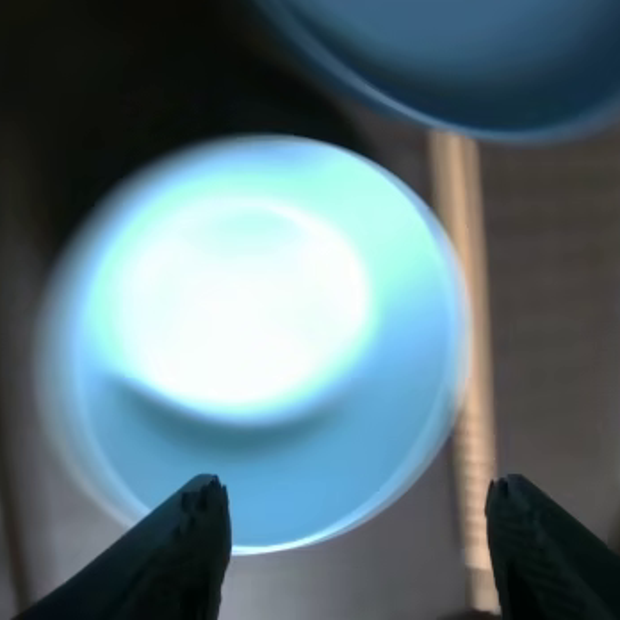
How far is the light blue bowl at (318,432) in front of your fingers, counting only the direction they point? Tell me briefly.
10.0cm ahead.
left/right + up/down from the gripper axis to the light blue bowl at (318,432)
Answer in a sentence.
Shift 1.3cm to the left and 6.5cm down.
